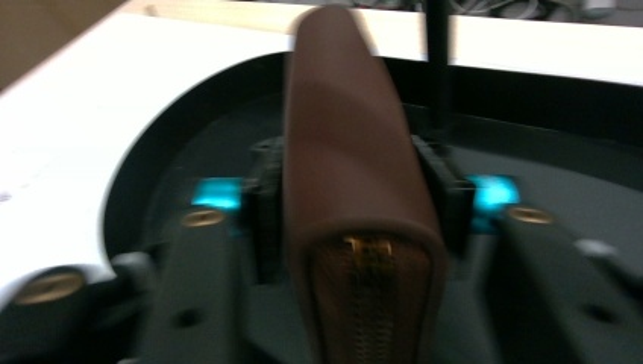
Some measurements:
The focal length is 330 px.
Q1. Pixel (472, 194) is how far from the camera? (Unit: cm) Digits only.
A1. 7.5

Q2. What's the z-distance of pixel (548, 99) from the camera? (Unit: cm) Digits only.
A2. 14.1

Q3. Quick one: depth of the thin black post seen at (439, 69)? (Unit: cm) Digits only.
A3. 14.1

Q4. Which object has the greater depth, pixel (587, 100) or the narrow case seen at (357, 188)?
A4. pixel (587, 100)

Q5. am i right that pixel (184, 235) is further from camera than pixel (43, 175)
A5. no

